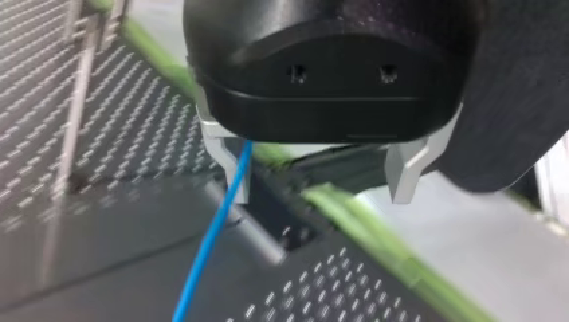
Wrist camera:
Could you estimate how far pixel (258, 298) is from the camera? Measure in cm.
27.7
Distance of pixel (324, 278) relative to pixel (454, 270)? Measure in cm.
16.9
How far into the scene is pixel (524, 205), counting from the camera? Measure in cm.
66.1
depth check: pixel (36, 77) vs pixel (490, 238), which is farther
pixel (490, 238)
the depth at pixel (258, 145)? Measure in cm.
45.7
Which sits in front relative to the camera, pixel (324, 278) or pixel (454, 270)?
pixel (324, 278)
